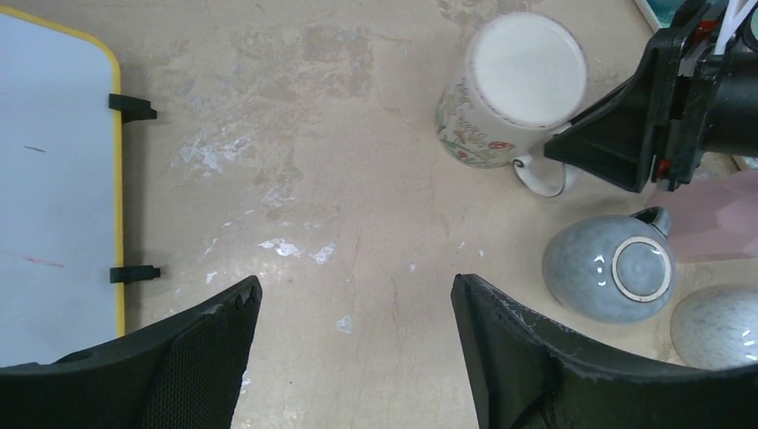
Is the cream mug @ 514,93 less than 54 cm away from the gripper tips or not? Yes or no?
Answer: yes
